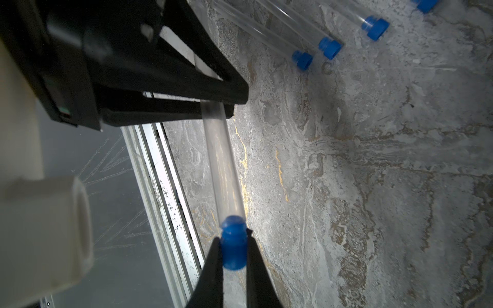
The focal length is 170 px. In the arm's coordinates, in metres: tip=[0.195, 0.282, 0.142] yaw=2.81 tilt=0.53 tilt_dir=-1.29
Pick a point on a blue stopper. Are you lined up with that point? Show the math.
Blue stopper: at (234, 249)
Going straight down, the gripper lands at: (240, 249)
Gap right in the picture ~ 0.001 m
Gap up in the picture ~ 0.007 m
Picture right, in the arm's axes = (cos(yaw), sin(yaw)) = (cos(2.81), sin(2.81)) = (-0.946, 0.326)
Picture up, in the arm's axes = (-sin(yaw), cos(yaw)) = (-0.326, -0.946)
Move = gap right * picture right + gap up * picture up = 0.001 * (-0.946, 0.326) + 0.007 * (-0.326, -0.946) = (-0.003, -0.006) m
Target = tip + move = (0.195, 0.282) + (-0.003, -0.006) = (0.192, 0.276) m
Distance to move = sqrt((-0.003)**2 + (-0.006)**2) = 0.007 m
Lined up (within 0.02 m)? 0.007 < 0.02, so yes
